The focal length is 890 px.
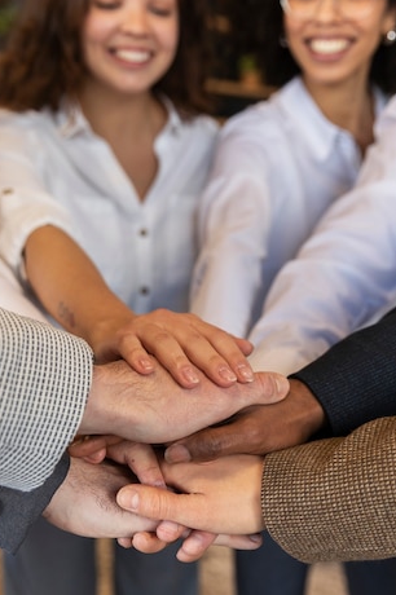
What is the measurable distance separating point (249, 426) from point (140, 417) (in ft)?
0.45

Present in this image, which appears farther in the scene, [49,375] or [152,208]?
[152,208]

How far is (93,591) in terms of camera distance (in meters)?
1.76

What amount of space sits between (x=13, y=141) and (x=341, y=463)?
101 centimetres

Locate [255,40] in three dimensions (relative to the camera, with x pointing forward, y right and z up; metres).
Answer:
(2.21, 0.14, 0.64)

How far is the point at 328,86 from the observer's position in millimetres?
1927

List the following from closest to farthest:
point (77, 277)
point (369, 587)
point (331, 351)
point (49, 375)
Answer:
point (49, 375) → point (331, 351) → point (77, 277) → point (369, 587)

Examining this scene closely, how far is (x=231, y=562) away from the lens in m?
3.10

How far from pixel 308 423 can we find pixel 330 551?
0.59ft

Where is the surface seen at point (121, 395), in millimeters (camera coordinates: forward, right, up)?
(1094, -94, -119)

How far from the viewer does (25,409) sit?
3.21ft

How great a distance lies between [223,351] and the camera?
1.18 metres

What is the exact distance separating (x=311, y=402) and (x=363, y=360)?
88 mm

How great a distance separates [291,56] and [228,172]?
0.56 meters

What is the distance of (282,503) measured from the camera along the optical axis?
105 centimetres

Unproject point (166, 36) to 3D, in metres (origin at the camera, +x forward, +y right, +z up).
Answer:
(1.84, -0.07, 0.54)

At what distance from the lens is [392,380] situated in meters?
1.16

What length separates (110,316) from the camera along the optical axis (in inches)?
54.6

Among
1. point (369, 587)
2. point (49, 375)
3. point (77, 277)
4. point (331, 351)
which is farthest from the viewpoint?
point (369, 587)

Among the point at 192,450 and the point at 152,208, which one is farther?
the point at 152,208

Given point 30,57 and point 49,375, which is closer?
point 49,375

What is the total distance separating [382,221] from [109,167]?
58cm

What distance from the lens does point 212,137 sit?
200 centimetres
